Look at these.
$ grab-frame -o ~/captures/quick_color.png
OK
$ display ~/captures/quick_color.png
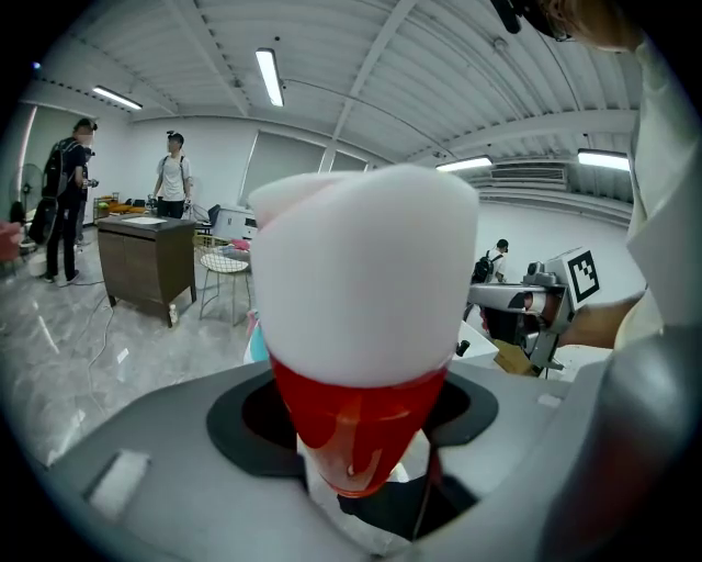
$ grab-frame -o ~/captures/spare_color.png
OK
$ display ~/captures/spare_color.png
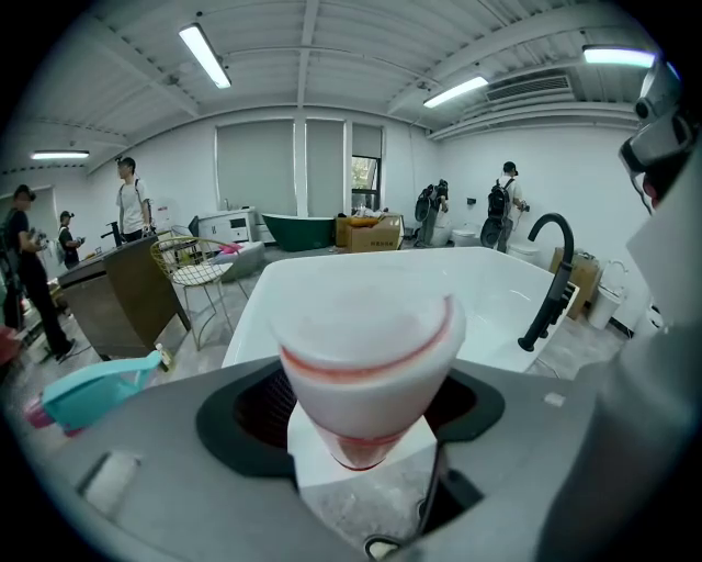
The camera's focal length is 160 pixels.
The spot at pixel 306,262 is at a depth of 27.1 inches.
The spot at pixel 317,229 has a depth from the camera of 99.4 inches.
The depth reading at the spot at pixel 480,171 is 90.8 inches.
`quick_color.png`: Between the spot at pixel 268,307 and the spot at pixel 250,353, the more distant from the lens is the spot at pixel 250,353.
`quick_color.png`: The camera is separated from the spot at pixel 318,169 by 117.5 inches.
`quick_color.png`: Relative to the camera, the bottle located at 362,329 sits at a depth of 2.4 inches.
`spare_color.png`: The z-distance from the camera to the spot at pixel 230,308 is 47.5 inches.
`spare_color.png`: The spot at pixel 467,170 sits 100.7 inches from the camera.
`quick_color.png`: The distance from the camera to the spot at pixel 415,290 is 2.4 inches.
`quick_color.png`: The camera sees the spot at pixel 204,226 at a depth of 82.0 inches.
